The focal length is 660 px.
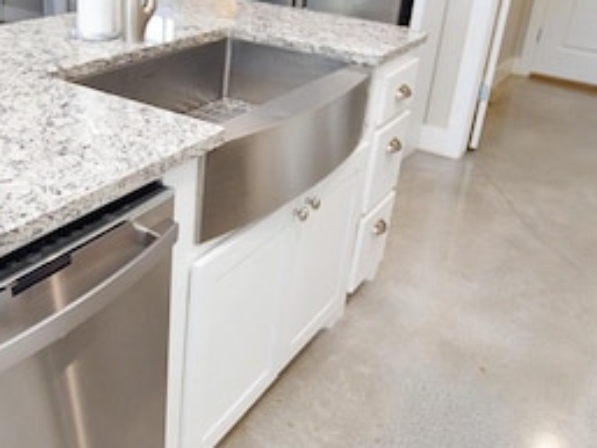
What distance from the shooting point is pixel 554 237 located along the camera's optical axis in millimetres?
2990

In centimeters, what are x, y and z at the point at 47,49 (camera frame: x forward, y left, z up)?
(148, 61, 42)

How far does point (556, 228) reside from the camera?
10.1 ft

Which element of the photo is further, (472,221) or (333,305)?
(472,221)

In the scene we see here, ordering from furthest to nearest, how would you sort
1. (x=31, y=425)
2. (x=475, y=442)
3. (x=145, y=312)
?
(x=475, y=442), (x=145, y=312), (x=31, y=425)

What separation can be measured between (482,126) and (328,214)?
2.41 metres

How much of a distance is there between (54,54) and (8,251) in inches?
32.7

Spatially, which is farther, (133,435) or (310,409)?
(310,409)

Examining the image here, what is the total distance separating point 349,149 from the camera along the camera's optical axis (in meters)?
1.72

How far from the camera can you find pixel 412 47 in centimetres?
199

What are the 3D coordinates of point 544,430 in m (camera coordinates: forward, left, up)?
(1.97, -0.64, -0.54)

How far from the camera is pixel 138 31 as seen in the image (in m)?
1.58

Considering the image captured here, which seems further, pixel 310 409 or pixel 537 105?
pixel 537 105

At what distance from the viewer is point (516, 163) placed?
12.2ft

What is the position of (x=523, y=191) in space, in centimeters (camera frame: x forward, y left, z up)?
(339, -106, 18)

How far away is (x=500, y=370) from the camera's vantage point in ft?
7.13

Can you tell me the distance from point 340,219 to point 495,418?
688 millimetres

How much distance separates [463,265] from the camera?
2.70m

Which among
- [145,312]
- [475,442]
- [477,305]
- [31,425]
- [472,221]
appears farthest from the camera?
[472,221]

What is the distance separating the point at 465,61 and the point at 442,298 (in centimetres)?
152

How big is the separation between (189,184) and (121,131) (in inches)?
6.2

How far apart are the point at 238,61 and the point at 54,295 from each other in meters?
1.27

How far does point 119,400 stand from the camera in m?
1.13
